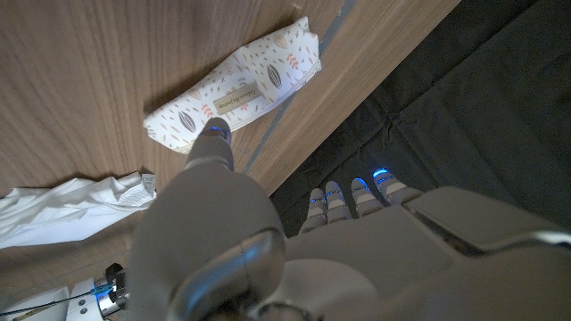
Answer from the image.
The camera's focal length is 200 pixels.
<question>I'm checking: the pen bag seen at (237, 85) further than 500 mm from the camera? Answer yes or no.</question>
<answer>No</answer>
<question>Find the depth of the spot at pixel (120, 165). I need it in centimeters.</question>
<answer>26.9 cm</answer>
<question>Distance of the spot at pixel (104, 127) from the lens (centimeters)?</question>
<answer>21.1 cm</answer>
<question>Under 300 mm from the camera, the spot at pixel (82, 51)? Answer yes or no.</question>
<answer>Yes</answer>
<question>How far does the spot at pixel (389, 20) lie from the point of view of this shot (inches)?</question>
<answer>11.7 in</answer>
